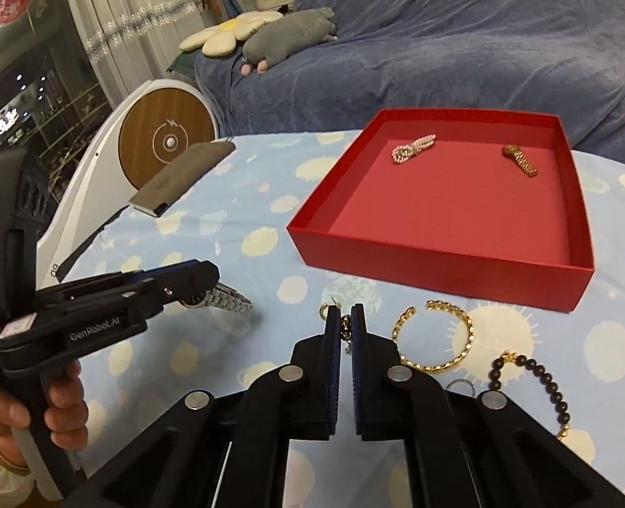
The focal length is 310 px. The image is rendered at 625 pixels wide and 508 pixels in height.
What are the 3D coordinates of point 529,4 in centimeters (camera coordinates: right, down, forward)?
(71.0, -84.4, 56.6)

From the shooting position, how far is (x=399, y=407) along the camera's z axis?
0.071 meters

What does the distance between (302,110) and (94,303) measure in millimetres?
994

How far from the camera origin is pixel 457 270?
19.3 cm

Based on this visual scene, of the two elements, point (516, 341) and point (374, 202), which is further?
point (374, 202)

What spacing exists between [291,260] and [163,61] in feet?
5.047

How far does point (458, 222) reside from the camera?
0.860 ft

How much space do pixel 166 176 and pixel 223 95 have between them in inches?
31.08

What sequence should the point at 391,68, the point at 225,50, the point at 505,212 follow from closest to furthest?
the point at 505,212, the point at 391,68, the point at 225,50

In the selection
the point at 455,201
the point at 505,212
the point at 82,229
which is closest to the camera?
the point at 505,212

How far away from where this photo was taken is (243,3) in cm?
138.1

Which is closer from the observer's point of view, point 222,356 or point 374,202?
point 222,356

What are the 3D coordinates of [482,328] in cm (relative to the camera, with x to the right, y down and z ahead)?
(12.0, 5.5, 19.0)

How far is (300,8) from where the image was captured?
1219mm

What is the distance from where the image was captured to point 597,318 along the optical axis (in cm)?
14.9

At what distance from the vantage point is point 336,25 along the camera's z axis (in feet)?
3.713

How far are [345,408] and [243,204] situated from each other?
0.984 feet

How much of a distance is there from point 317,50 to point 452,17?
534 millimetres

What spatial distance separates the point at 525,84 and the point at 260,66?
0.948 metres

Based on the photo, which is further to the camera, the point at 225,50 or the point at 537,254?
the point at 225,50

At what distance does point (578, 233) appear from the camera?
16.8 cm

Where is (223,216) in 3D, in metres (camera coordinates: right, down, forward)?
(-0.121, -0.049, 0.400)

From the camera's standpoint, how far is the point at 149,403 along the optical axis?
0.234 m
